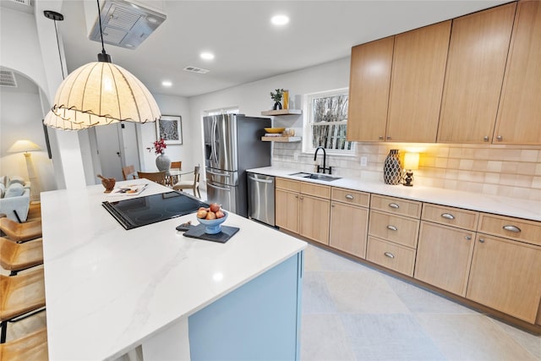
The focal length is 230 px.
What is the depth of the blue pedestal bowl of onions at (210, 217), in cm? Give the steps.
Opposite edges: (212, 203), (212, 234)
Actual span: about 17.5 cm
Apparent span = 234 - 203 = 31 px
Distance = focal length * actual span / apparent span = 230 * 17.5 / 31 = 129.8 cm
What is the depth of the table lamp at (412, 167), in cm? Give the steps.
Opposite edges: (412, 152), (410, 186)
Actual span: about 37.5 cm
Apparent span = sqrt((412 - 410)^2 + (186 - 152)^2) = 34 px
Distance = focal length * actual span / apparent span = 230 * 37.5 / 34 = 253.7 cm
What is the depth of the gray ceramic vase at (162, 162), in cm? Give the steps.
Opposite edges: (163, 152), (163, 172)
Actual span: about 36.2 cm
Apparent span = 172 - 152 = 20 px
Distance = focal length * actual span / apparent span = 230 * 36.2 / 20 = 416.3 cm
